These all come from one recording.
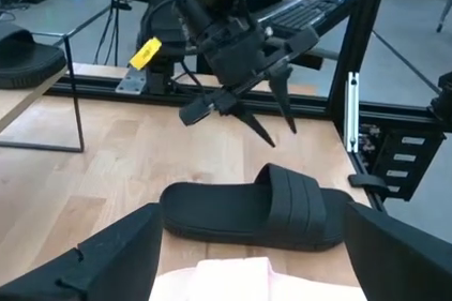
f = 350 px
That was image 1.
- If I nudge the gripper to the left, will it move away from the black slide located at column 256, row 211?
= Yes
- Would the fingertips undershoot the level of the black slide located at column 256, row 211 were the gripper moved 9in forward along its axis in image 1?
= Yes
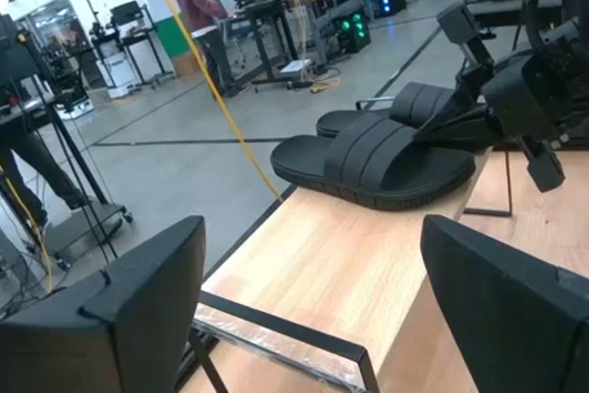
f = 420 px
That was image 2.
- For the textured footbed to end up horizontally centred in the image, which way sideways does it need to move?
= left
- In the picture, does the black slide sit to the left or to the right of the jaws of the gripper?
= right
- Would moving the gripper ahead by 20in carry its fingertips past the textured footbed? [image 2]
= Yes
